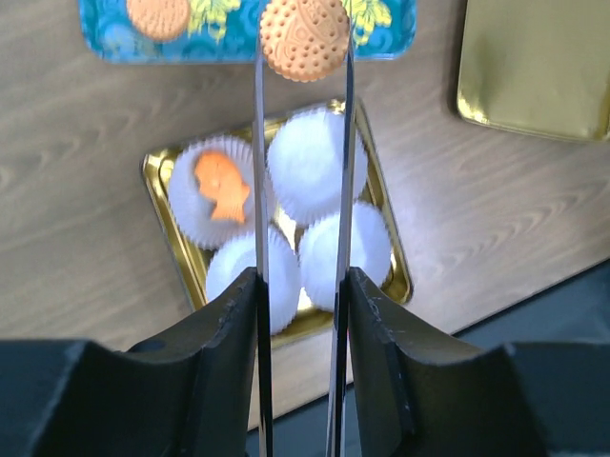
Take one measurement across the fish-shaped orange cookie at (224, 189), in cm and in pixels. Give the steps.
Actual span ≈ 6.4 cm
Edge pixels: (207, 150), (239, 222)
Span in pixels = √((239 - 207)² + (222 - 150)²) = 79 px
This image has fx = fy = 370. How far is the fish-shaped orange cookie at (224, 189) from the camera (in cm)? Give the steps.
Depth = focal length · actual span / span in pixels = 370 · 6.4 / 79 = 30.0 cm
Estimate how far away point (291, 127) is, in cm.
30.8
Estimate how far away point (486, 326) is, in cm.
36.7
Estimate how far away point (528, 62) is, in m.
0.34
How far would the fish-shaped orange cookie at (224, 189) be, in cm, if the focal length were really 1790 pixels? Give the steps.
Depth = focal length · actual span / span in pixels = 1790 · 6.4 / 79 = 145.0 cm
